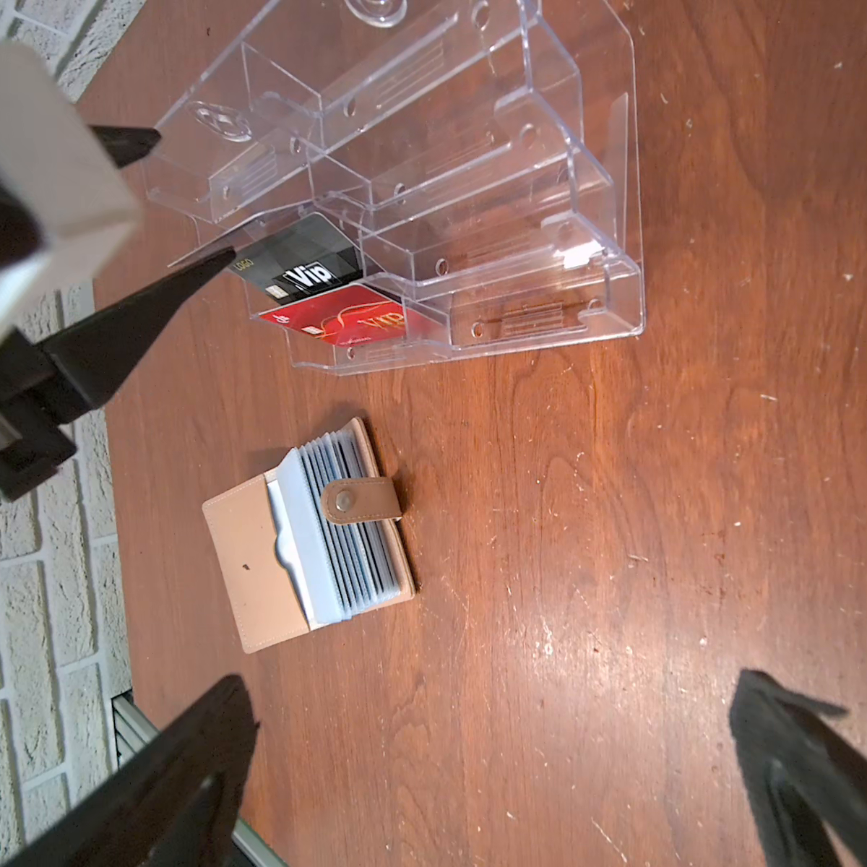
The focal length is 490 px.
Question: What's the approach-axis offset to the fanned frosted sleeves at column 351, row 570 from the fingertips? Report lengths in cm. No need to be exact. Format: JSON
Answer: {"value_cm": 15}

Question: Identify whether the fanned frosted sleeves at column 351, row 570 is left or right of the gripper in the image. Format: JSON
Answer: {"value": "left"}

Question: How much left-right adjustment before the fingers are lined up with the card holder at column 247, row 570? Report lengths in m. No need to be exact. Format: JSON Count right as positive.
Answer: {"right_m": -0.17}

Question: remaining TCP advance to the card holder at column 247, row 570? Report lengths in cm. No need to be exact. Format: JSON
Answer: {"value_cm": 19}

